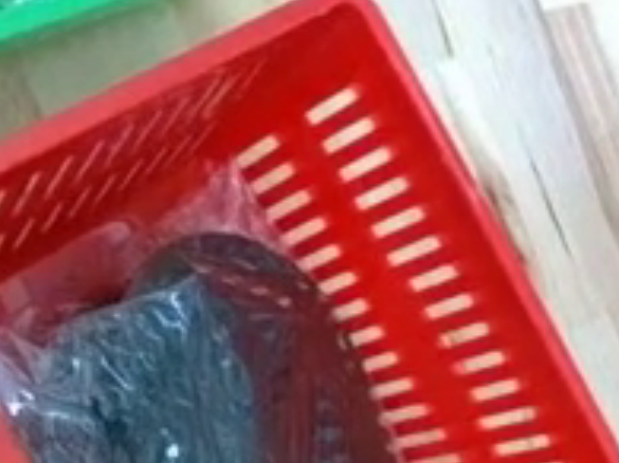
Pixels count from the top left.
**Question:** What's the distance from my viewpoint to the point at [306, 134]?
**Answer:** Somewhere near 225 mm.

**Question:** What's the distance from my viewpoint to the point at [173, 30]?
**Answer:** Somewhere near 252 mm.

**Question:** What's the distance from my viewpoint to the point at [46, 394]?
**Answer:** Somewhere near 160 mm.

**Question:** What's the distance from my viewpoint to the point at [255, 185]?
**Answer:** Somewhere near 237 mm.

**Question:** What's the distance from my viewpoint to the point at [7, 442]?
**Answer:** Somewhere near 145 mm.

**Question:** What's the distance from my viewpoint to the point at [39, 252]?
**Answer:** Somewhere near 209 mm.

